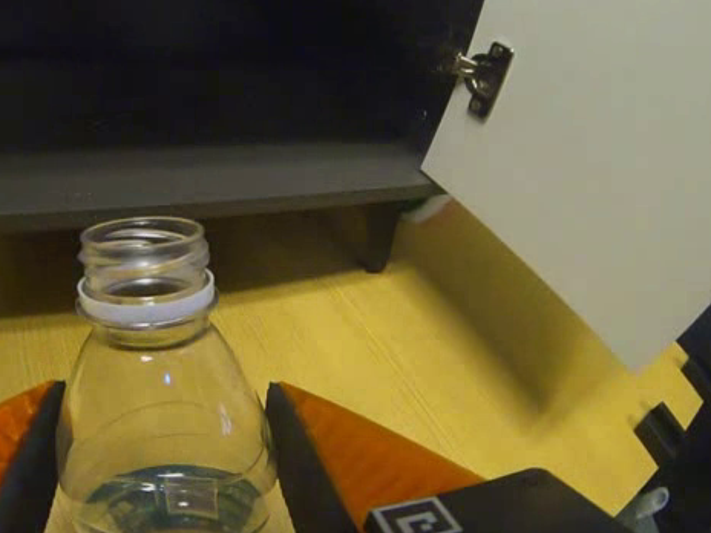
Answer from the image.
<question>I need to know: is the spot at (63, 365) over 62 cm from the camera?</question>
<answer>No</answer>
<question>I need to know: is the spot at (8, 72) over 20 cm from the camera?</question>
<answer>Yes</answer>
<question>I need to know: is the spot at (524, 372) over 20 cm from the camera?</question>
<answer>Yes</answer>
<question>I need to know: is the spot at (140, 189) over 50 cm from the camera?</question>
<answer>No</answer>
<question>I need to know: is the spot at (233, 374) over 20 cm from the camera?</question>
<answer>No</answer>
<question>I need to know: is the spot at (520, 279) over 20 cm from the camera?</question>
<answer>Yes</answer>
